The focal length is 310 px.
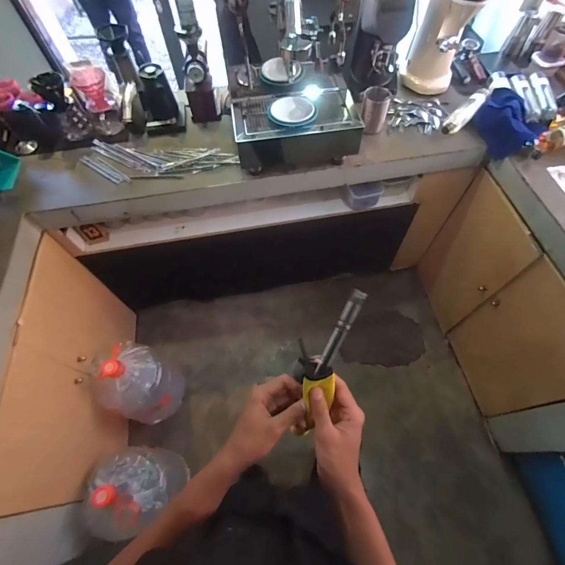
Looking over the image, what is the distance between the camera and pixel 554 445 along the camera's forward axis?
3.824ft

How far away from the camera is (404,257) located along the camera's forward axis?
186.0 cm

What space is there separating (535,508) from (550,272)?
1.00 m

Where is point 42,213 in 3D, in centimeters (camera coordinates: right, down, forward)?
(-81.3, -23.5, 106.4)

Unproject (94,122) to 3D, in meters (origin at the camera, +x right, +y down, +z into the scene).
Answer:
(-0.744, -0.634, 1.244)

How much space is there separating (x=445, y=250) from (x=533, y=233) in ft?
1.67

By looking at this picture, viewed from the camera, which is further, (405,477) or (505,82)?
(405,477)

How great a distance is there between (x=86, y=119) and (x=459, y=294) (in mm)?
1783

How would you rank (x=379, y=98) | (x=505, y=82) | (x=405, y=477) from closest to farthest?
(x=379, y=98)
(x=505, y=82)
(x=405, y=477)

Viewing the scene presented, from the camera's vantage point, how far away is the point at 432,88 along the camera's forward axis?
1.28m

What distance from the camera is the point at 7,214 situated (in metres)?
1.08

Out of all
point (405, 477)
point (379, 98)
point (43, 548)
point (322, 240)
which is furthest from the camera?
point (322, 240)

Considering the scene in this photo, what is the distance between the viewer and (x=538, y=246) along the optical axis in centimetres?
106.3

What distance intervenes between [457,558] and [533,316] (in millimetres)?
1034

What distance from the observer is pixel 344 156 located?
1.10 meters

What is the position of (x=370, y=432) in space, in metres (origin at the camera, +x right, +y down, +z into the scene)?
(0.431, 0.737, 1.542)

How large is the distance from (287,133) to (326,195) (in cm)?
44.1

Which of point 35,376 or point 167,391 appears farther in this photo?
point 167,391

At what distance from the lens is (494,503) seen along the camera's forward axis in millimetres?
1337

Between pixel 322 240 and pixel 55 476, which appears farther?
pixel 322 240

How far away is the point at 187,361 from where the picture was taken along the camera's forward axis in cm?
167.9

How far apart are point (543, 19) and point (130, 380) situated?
226.8 centimetres

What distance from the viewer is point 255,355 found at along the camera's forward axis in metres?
1.70
